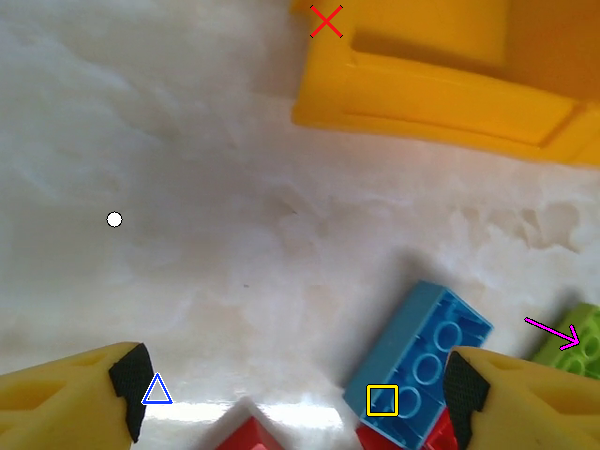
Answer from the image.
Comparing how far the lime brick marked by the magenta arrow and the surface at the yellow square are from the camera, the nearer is the surface at the yellow square.
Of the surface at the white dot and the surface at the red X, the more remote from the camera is the surface at the white dot.
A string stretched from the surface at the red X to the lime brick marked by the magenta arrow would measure 0.20 m.
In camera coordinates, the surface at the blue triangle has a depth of 0.15 m.
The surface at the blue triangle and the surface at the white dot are 0.07 m apart.
